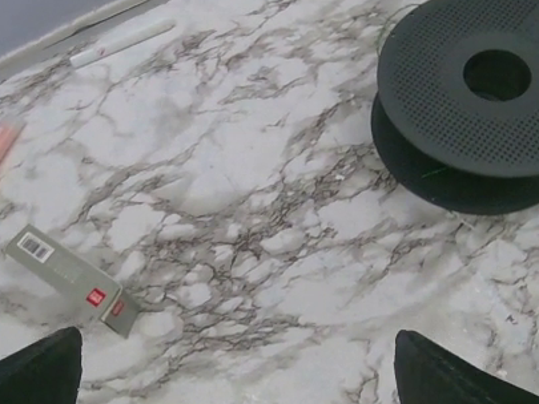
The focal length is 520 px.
For the fingers to line up with the small box near <89, 289>, the hand should shift 5.2 inches left.
Ignoring sideways offset, the black spool near <503, 84> is ahead of the fingertips along the tool axis by 13.5 inches.
To be level with the small box near <89, 289>, the gripper must still advance 7.2 inches.
The black spool near <503, 84> is positioned to the gripper's right.
